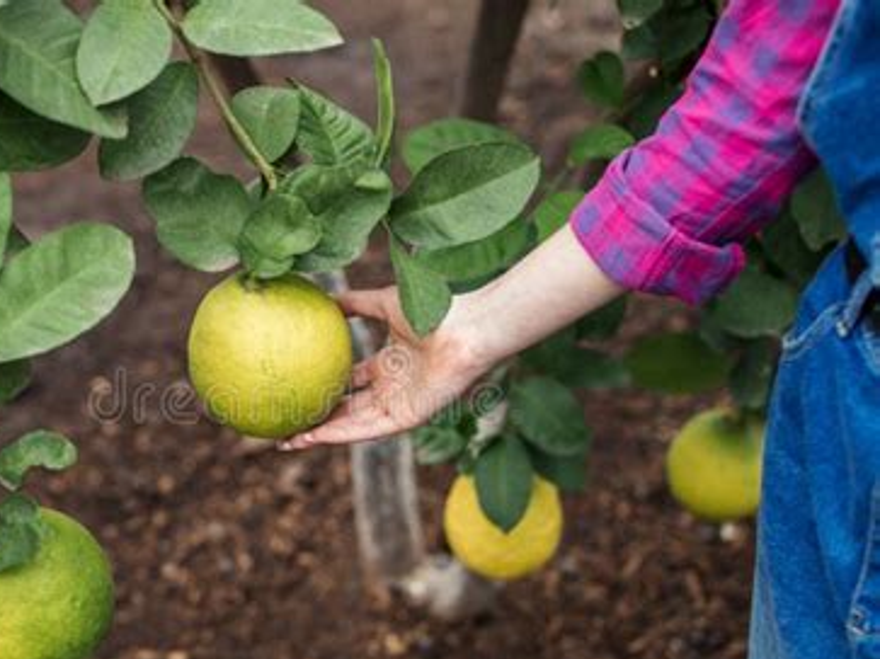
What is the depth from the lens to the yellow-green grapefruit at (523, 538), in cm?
277.0
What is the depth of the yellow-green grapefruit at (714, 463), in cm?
276.0
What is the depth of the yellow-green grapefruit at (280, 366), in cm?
195.9
